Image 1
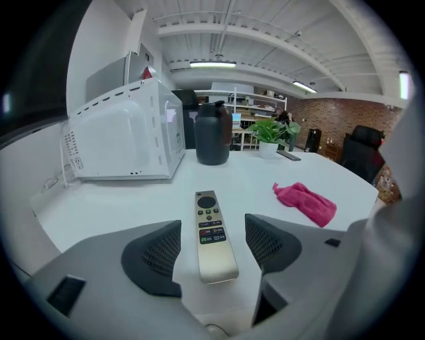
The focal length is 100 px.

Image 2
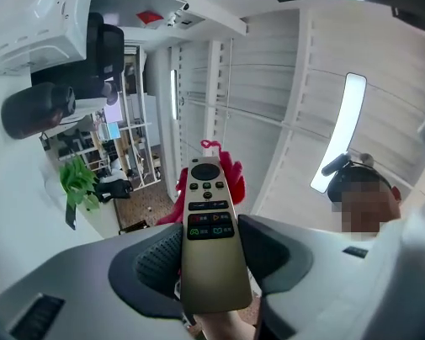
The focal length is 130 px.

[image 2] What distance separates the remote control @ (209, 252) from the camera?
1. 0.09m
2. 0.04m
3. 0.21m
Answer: 1. 0.09m
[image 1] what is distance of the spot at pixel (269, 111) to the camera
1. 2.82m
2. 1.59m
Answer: 1. 2.82m
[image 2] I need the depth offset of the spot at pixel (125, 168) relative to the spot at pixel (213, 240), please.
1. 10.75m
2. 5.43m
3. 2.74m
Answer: 3. 2.74m
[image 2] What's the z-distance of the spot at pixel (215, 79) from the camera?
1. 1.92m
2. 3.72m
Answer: 1. 1.92m
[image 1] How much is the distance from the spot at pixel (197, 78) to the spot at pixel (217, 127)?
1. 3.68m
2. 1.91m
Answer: 1. 3.68m
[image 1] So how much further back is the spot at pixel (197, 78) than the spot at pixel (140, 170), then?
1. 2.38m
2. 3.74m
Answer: 1. 2.38m
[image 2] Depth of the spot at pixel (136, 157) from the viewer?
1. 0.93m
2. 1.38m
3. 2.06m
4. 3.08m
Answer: 4. 3.08m
